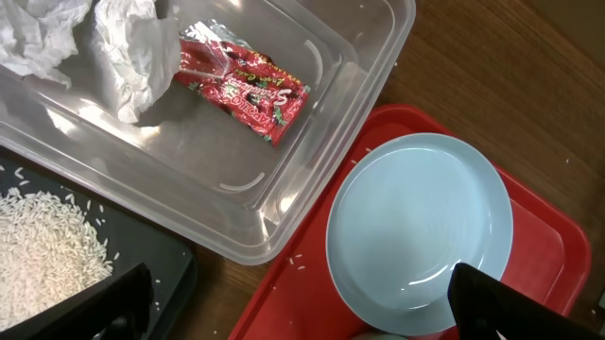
which way to nudge the arm for the white tissue located at (139, 48), left or right
a. right
b. left
b

Does the light blue bowl located at (421, 213) lie left or right of the jaws?
a. right
b. left
a

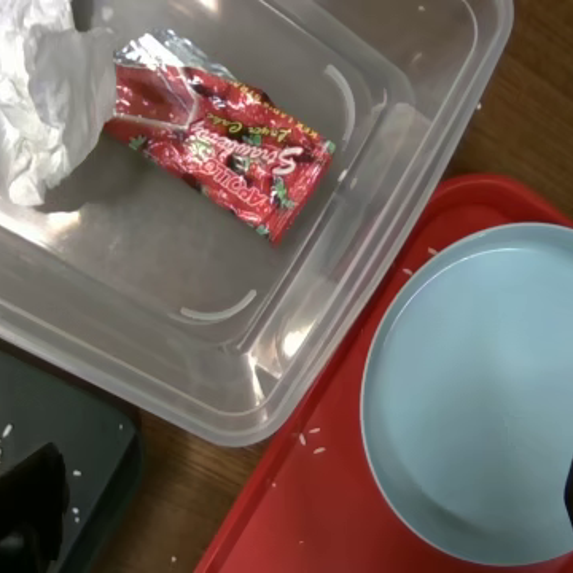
which way to nudge the arm for the black tray located at (59, 413), left or right
a. right
b. left
b

Does the red wrapper located at (201, 121) lie left or right of the jaws?
a. right
b. left
b

